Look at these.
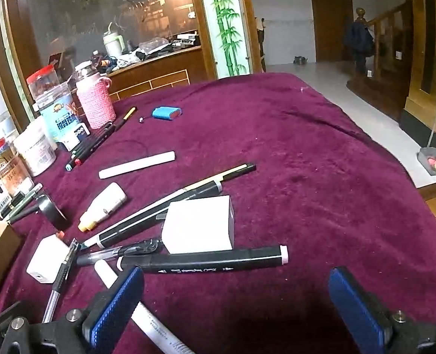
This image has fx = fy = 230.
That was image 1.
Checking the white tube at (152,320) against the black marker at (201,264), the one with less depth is the white tube.
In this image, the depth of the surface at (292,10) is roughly 3347 mm.
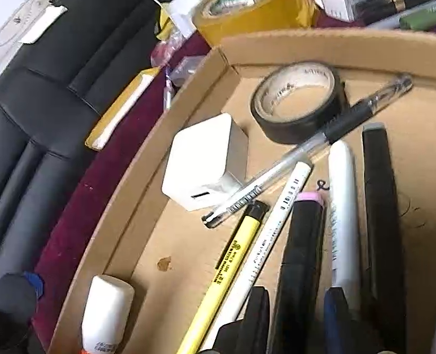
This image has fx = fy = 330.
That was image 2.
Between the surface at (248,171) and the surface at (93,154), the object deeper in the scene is the surface at (93,154).
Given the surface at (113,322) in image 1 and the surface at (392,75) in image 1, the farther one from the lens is the surface at (392,75) in image 1.
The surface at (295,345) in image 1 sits 113 mm from the camera.
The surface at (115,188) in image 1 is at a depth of 256 mm.
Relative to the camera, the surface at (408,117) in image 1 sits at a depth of 1492 mm.
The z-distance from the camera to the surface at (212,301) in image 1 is 153 mm.
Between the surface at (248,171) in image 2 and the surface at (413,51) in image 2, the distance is 121 mm.
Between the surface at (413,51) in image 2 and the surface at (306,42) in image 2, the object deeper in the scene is the surface at (306,42) in image 2.
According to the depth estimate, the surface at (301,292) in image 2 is 130 mm from the camera.
